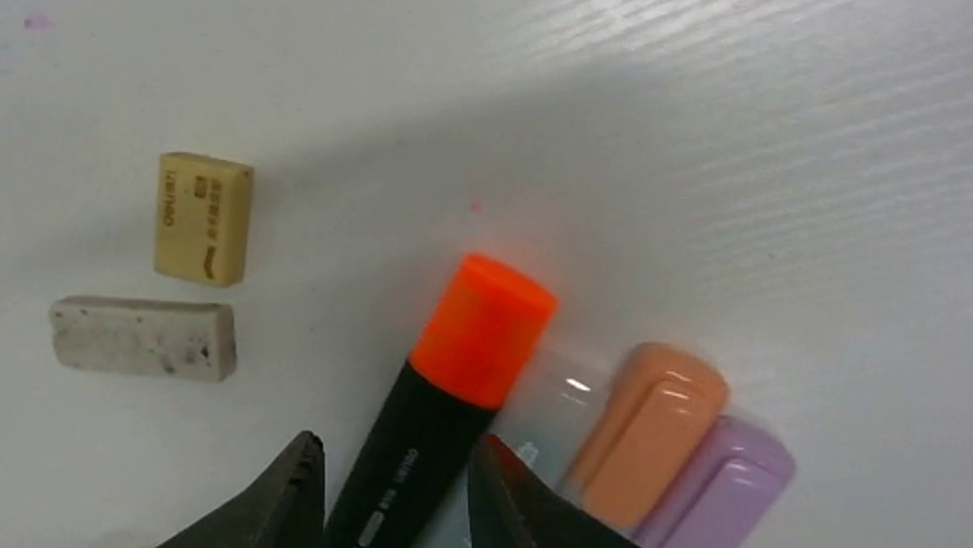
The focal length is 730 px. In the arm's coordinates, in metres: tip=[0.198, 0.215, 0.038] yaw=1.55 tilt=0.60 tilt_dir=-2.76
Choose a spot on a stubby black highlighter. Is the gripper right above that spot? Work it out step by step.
Stubby black highlighter: pixel (454, 385)
Going straight down, the gripper lands at: (434, 389)
Offset right in the image ≈ 0.005 m
Offset up in the image ≈ 0.001 m
Image right, in the arm's axes = (cos(yaw), sin(yaw)) = (cos(1.55), sin(1.55)) = (0.021, 1.000)
Image up, in the arm's axes = (-sin(yaw), cos(yaw)) = (-1.000, 0.021)
Move = offset right × image right + offset up × image up = 0.005 × (0.021, 1.000) + 0.001 × (-1.000, 0.021) = (-0.001, 0.005) m
New position = tip + move = (0.198, 0.215) + (-0.001, 0.005) = (0.197, 0.220) m
Distance to move = √((-0.001)² + 0.005²) = 0.005 m
Lined up (within 0.02 m)? 0.005 < 0.02, so yes
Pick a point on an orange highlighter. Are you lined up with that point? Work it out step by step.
Orange highlighter: pixel (667, 396)
Going straight down, the gripper lands at: (434, 389)
Offset right in the image ≈ 0.055 m
Offset up in the image ≈ 0.001 m
Image right, in the arm's axes = (cos(yaw), sin(yaw)) = (cos(1.55), sin(1.55)) = (0.021, 1.000)
Image up, in the arm's axes = (-sin(yaw), cos(yaw)) = (-1.000, 0.021)
Move = offset right × image right + offset up × image up = 0.055 × (0.021, 1.000) + 0.001 × (-1.000, 0.021) = (0.000, 0.055) m
New position = tip + move = (0.198, 0.215) + (0.000, 0.055) = (0.198, 0.270) m
Distance to move = √(0.000² + 0.055²) = 0.055 m
Lined up (within 0.02 m)? 0.055 ≥ 0.02, so no
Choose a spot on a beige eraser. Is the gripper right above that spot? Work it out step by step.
Beige eraser: pixel (205, 192)
Going straight down, the gripper lands at: (434, 389)
Offset right in the image ≈ -0.059 m
Offset up in the image ≈ 0.047 m
Image right, in the arm's axes = (cos(yaw), sin(yaw)) = (cos(1.55), sin(1.55)) = (0.021, 1.000)
Image up, in the arm's axes = (-sin(yaw), cos(yaw)) = (-1.000, 0.021)
Move = offset right × image right + offset up × image up = -0.059 × (0.021, 1.000) + 0.047 × (-1.000, 0.021) = (-0.048, -0.058) m
New position = tip + move = (0.198, 0.215) + (-0.048, -0.058) = (0.150, 0.157) m
Distance to move = √((-0.048)² + (-0.058)²) = 0.075 m
Lined up (within 0.02 m)? 0.075 ≥ 0.02, so no
